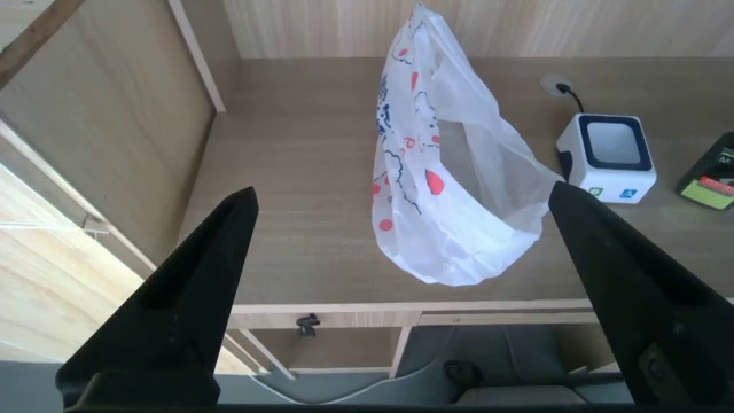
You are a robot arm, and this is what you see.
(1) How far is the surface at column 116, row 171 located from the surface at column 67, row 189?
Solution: 62 mm.
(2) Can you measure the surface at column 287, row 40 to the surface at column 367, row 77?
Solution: 157 mm.
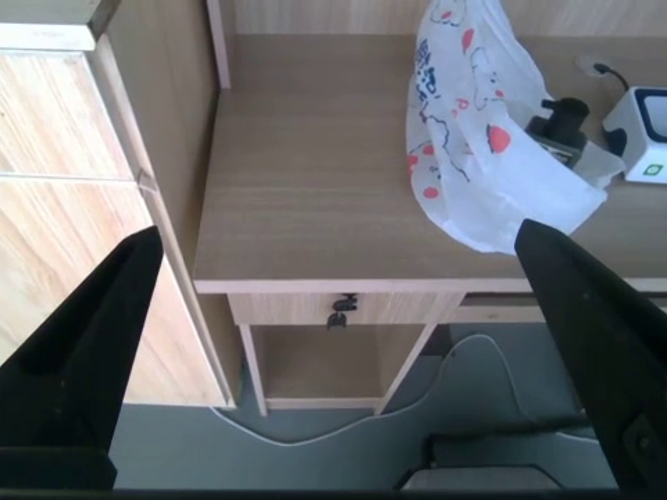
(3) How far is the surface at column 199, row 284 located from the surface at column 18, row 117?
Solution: 231 mm.
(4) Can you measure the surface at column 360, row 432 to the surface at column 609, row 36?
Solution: 932 mm.
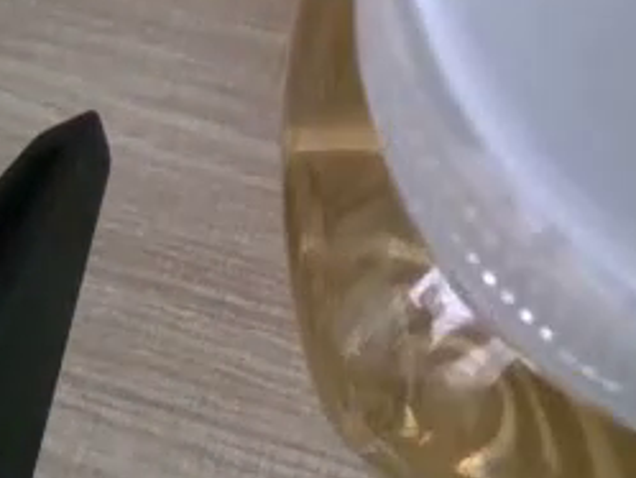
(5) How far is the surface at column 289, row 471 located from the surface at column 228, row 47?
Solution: 112 mm.
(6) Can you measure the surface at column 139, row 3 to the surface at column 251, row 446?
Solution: 125 mm.
